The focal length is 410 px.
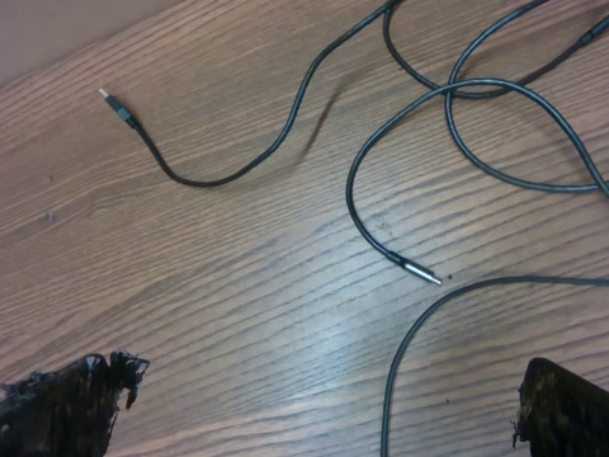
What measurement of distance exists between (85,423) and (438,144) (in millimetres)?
295

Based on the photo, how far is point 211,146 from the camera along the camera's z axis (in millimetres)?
363

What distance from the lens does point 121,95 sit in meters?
0.40

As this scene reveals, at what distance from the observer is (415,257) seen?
0.998ft

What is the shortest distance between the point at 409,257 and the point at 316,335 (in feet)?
0.30

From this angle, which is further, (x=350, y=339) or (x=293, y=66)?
(x=293, y=66)

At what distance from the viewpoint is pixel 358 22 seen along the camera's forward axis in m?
0.35

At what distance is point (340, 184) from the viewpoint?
32.9 centimetres

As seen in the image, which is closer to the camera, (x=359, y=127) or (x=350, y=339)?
(x=350, y=339)

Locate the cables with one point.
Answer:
(478,88)

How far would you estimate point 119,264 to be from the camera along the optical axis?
1.190 ft

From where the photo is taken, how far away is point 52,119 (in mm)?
411

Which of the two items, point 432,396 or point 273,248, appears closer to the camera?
point 432,396

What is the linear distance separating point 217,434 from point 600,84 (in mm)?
391

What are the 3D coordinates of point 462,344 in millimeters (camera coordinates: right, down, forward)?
(112, 82, 285)

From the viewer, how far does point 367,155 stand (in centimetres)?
32.8

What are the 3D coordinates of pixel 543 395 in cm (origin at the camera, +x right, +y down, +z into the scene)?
(5.0, 3.5, 8.4)

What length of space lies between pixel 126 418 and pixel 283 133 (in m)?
0.26
